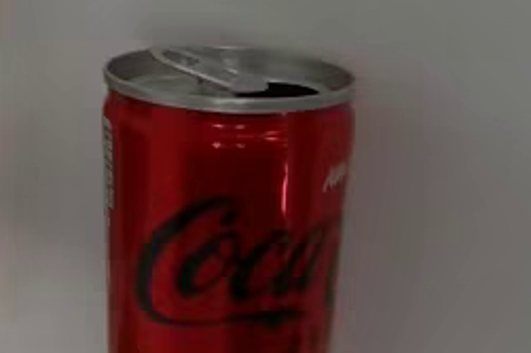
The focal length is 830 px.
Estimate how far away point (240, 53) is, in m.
0.196
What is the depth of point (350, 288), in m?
0.210
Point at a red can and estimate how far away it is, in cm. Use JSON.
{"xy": [223, 203], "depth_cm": 15.6}
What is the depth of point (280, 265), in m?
0.163
